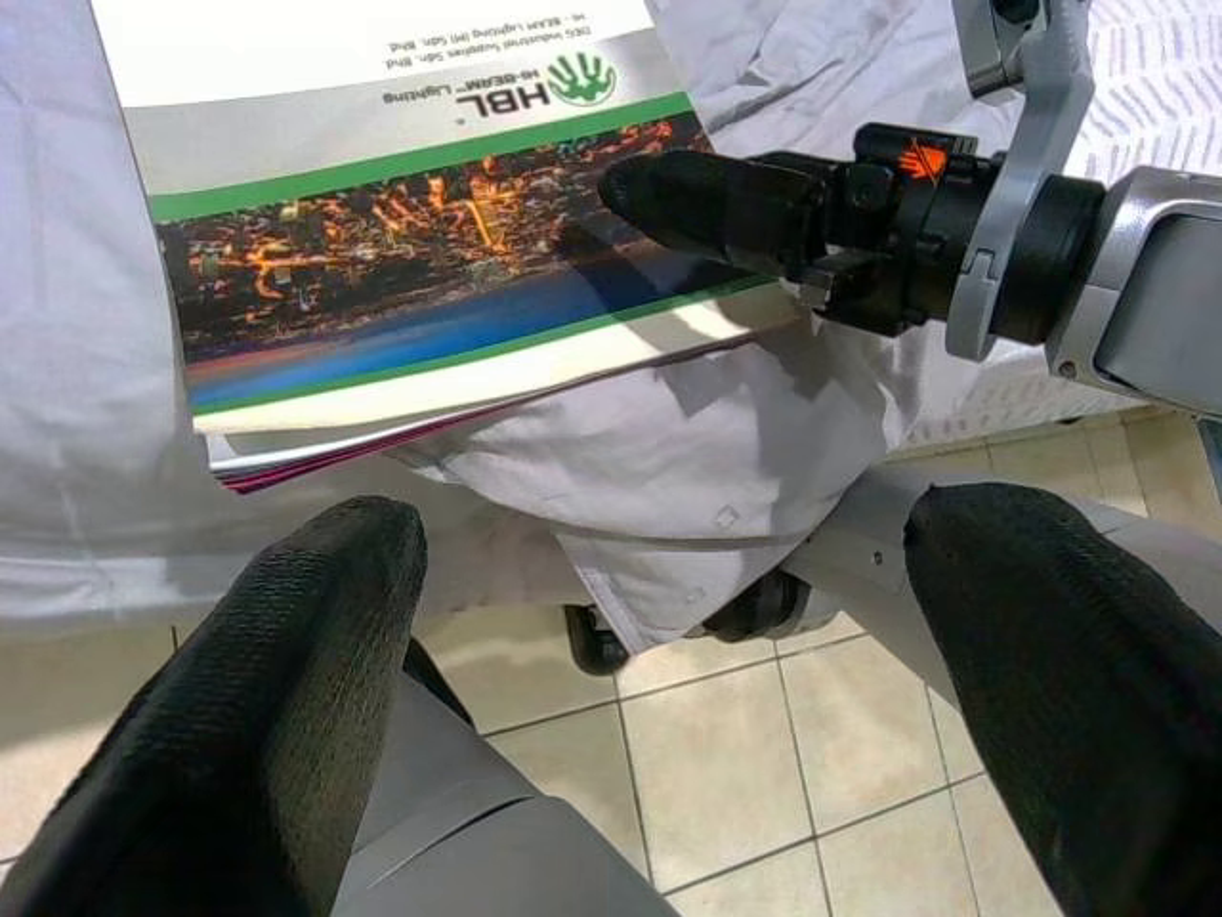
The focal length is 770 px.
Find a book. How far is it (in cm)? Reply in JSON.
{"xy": [396, 256], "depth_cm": 26.9}
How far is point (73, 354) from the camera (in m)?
0.249
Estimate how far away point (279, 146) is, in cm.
26.4
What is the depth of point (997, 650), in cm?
8.1
